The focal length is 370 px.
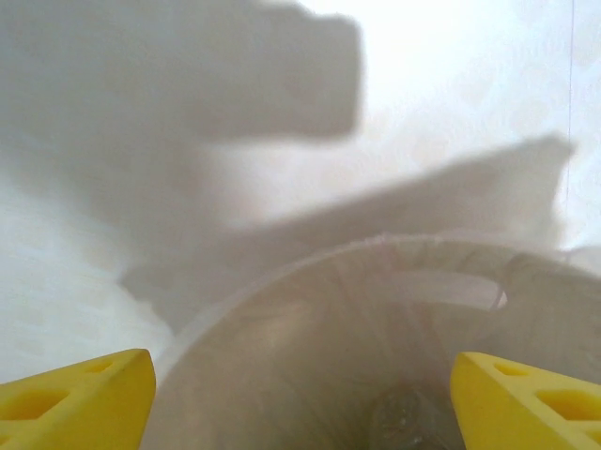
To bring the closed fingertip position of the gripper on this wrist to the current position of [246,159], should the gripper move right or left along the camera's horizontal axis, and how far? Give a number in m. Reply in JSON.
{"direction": "left", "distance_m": 0.035}

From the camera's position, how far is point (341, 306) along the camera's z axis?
0.837 ft

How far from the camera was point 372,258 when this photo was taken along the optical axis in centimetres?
24.5

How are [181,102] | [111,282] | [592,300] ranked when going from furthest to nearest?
[111,282]
[181,102]
[592,300]

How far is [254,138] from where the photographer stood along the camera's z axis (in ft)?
0.759

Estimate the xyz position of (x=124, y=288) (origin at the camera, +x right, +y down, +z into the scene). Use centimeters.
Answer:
(-14.5, 5.0, 30.3)

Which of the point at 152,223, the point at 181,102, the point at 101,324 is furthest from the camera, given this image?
the point at 101,324

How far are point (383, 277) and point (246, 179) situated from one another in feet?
0.373

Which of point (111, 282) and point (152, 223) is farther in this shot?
point (111, 282)

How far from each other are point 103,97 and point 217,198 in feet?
0.295

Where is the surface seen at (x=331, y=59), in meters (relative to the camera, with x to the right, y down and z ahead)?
(0.017, -0.095, 0.206)

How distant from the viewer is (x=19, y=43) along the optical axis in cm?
19.3

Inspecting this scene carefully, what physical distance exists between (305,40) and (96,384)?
19.0 cm

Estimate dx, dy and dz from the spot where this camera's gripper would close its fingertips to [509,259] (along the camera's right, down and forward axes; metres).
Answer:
(0.112, -0.019, 0.105)

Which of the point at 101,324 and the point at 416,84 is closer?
the point at 416,84

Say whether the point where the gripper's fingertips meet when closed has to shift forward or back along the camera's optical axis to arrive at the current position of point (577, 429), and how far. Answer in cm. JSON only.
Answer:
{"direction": "back", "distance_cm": 3.5}

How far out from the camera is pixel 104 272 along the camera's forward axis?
29.2 centimetres

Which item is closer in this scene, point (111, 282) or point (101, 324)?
point (111, 282)

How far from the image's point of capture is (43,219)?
260 millimetres

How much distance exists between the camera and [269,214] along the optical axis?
0.266 metres

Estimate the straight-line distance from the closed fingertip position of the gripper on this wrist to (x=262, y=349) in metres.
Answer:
0.156

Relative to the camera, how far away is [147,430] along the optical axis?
0.639 ft

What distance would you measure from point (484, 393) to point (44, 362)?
415 millimetres

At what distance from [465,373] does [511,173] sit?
211 mm

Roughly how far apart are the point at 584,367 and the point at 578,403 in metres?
0.159

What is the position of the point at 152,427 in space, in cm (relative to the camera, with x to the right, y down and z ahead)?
(-7.9, 10.7, 19.7)

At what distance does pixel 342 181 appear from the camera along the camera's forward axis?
0.252 m
